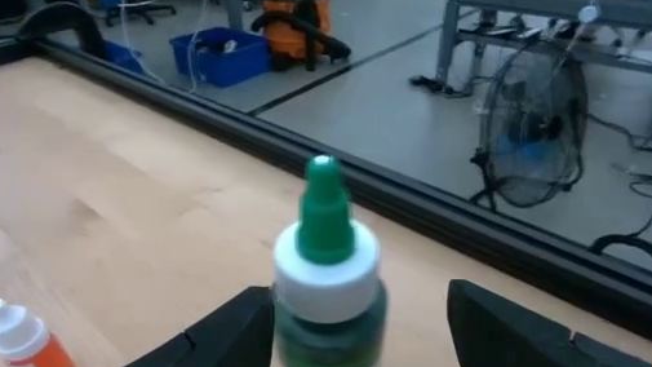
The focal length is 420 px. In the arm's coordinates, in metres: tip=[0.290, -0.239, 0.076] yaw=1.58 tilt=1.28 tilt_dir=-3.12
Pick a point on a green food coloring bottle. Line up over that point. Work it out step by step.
Green food coloring bottle: at (323, 337)
Spot straight below the gripper: (364, 296)
Error right in the image ≈ -0.011 m
Error up in the image ≈ -0.005 m
Image right, in the arm's axes = (cos(yaw), sin(yaw)) = (cos(1.58), sin(1.58)) = (-0.009, 1.000)
Image up, in the arm's axes = (-sin(yaw), cos(yaw)) = (-1.000, -0.009)
Move = error right × image right + error up × image up = -0.011 × (-0.009, 1.000) + (-0.005) × (-1.000, -0.009) = (0.005, -0.011) m
Target = tip + move = (0.290, -0.239) + (0.005, -0.011) = (0.295, -0.250) m
Distance to move = √(0.005² + (-0.011)²) = 0.012 m
Lined up before moving (within 0.02 m)? 0.012 < 0.02, so yes
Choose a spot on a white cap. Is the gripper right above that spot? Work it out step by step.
White cap: at (25, 341)
Spot straight below the gripper: (364, 296)
Error right in the image ≈ -0.131 m
Error up in the image ≈ 0.027 m, ignoring height (the point only appears below the landing spot because of the viewpoint)
Image right, in the arm's axes = (cos(yaw), sin(yaw)) = (cos(1.58), sin(1.58)) = (-0.009, 1.000)
Image up, in the arm's axes = (-sin(yaw), cos(yaw)) = (-1.000, -0.009)
Move = error right × image right + error up × image up = -0.131 × (-0.009, 1.000) + 0.027 × (-1.000, -0.009) = (-0.026, -0.131) m
Target = tip + move = (0.290, -0.239) + (-0.026, -0.131) = (0.264, -0.370) m
Distance to move = √((-0.026)² + (-0.131)²) = 0.134 m
Lined up (within 0.02 m)? 0.134 ≥ 0.02, so no
